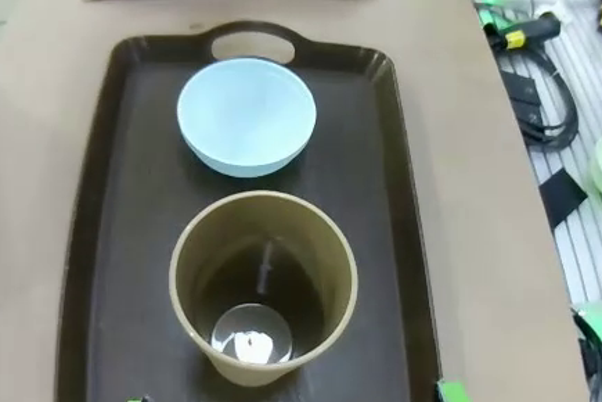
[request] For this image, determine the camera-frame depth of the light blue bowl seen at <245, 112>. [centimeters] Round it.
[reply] 39 centimeters
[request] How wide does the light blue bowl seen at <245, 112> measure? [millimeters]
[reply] 112 millimeters
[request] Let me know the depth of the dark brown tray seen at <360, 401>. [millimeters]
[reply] 375 millimeters
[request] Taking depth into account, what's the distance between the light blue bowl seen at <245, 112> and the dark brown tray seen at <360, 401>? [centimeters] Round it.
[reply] 25 centimeters
